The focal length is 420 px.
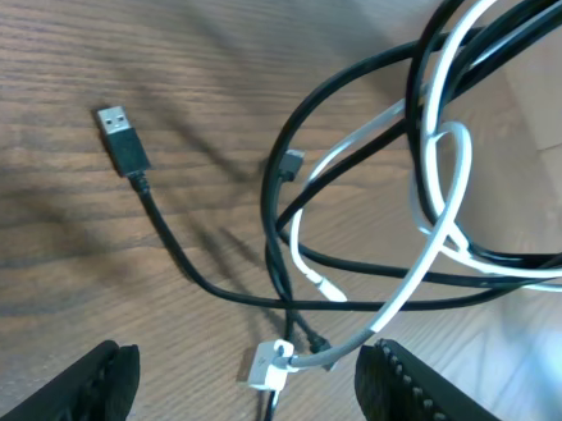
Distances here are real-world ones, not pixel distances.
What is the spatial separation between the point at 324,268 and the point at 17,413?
0.24 meters

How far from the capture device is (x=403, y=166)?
42.9 cm

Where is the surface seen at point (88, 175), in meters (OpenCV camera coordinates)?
(-0.089, -0.016, 0.186)

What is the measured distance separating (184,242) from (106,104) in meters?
0.08

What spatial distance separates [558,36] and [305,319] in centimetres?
90.2

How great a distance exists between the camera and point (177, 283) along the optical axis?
203 millimetres

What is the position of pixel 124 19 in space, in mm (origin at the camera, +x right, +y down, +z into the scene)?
(-89, -108, 230)

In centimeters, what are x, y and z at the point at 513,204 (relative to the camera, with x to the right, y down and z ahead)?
(36.2, -1.0, 67.5)

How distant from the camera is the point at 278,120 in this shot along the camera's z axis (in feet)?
1.00

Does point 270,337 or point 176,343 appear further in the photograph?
point 270,337

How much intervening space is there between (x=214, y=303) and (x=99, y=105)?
116 mm

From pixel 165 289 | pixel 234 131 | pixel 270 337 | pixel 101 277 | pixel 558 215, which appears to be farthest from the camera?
pixel 558 215

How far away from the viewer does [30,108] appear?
17.6cm

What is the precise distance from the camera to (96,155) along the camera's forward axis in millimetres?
192

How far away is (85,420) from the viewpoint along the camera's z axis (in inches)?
2.75

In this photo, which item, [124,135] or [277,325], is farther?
[277,325]

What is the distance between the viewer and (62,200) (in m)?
0.17

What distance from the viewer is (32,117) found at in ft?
0.58

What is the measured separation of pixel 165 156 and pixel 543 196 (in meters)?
0.83

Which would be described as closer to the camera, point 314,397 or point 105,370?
point 105,370

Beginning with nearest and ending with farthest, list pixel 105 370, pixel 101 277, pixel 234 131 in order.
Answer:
pixel 105 370, pixel 101 277, pixel 234 131

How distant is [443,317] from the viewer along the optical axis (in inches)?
15.46

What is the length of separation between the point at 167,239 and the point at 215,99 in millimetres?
106
